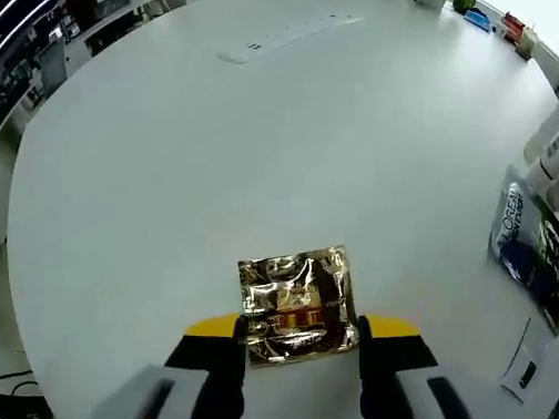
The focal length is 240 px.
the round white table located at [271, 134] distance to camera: 18.4 cm
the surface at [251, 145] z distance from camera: 18.0 cm
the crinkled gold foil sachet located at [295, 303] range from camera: 12.6 cm
